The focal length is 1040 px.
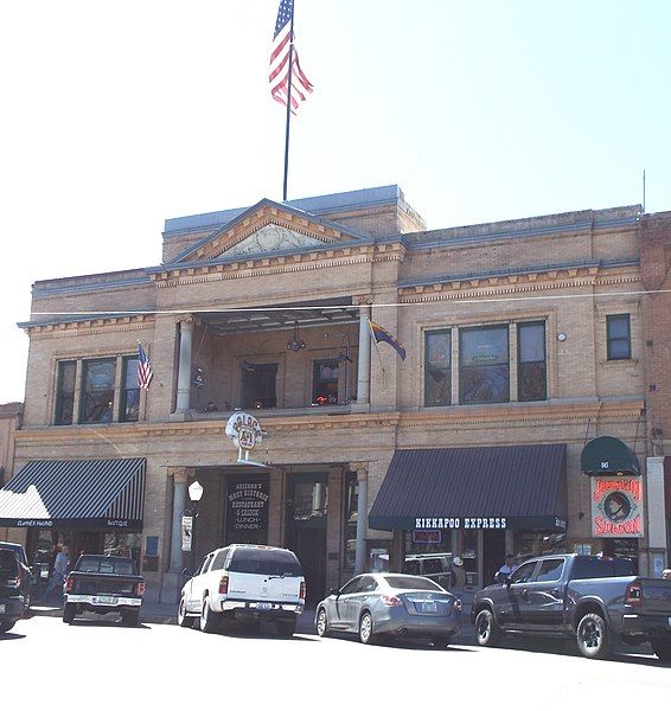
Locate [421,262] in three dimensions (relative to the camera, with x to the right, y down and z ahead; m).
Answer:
(2.44, -2.65, 29.67)

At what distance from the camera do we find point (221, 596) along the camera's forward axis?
2070cm

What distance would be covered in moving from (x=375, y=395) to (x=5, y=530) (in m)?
14.3

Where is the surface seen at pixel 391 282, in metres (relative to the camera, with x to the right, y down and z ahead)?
(1.60, -2.07, 29.66)

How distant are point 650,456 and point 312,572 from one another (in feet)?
38.1

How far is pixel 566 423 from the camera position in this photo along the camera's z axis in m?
26.8

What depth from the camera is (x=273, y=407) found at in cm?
3400

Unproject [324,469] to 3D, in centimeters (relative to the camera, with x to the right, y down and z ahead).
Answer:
(-35, 358, 3262)

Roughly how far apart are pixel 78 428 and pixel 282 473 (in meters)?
6.93

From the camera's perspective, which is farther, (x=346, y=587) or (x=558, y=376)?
(x=558, y=376)

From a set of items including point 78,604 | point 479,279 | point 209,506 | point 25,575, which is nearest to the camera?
point 25,575

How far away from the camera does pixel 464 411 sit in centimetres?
2791

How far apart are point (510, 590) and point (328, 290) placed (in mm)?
12836

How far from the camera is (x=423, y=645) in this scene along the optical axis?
20188 mm

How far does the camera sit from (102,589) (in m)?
23.6

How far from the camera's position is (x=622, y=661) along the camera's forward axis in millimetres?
17078

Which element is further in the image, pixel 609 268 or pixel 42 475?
pixel 42 475

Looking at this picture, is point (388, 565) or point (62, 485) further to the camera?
point (62, 485)

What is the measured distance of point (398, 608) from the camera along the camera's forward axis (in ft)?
61.8

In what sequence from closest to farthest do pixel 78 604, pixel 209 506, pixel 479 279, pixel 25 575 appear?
pixel 25 575
pixel 78 604
pixel 479 279
pixel 209 506

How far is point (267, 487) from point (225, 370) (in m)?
4.25

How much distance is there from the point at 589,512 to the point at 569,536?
2.54ft

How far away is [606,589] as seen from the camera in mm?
17391
